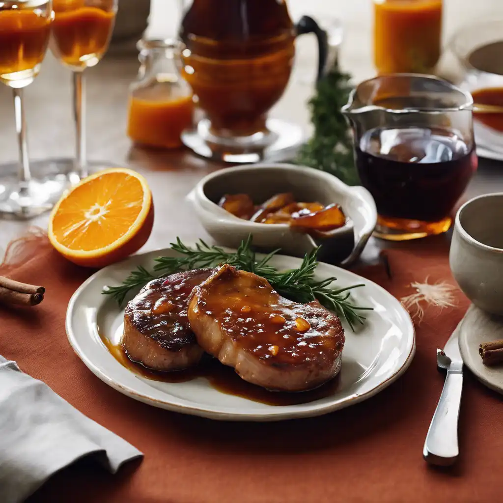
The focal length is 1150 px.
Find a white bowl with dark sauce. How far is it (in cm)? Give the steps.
Location: (282, 233)
Endpoints: (188, 195), (374, 224)
Apparent span = sqrt((374 - 188)^2 + (224 - 195)^2) = 188 px
Real span ≈ 15.6 cm
Depth = focal length * real span / apparent span = 1150 * 15.6 / 188 = 95.4 cm
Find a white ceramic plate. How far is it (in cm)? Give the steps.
Location: (205, 400)
Endpoints: (71, 342), (411, 357)
Apparent span = sqrt((411 - 71)^2 + (357 - 342)^2) = 340 px
Real span ≈ 23.8 cm
Depth = focal length * real span / apparent span = 1150 * 23.8 / 340 = 80.5 cm
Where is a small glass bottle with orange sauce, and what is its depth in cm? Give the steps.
Location: (159, 98)
Endpoints: (158, 40), (159, 147)
Apparent span = sqrt((159 - 158)^2 + (147 - 40)^2) = 107 px
Real span ≈ 11.2 cm
Depth = focal length * real span / apparent span = 1150 * 11.2 / 107 = 120.4 cm
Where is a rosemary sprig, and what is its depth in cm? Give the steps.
Location: (249, 262)
Endpoints: (106, 288), (370, 308)
Apparent span = sqrt((370 - 106)^2 + (308 - 288)^2) = 265 px
Real span ≈ 20.3 cm
Depth = focal length * real span / apparent span = 1150 * 20.3 / 265 = 88.1 cm
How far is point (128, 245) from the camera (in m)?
0.92
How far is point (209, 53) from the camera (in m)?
1.12
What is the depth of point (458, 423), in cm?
76.0
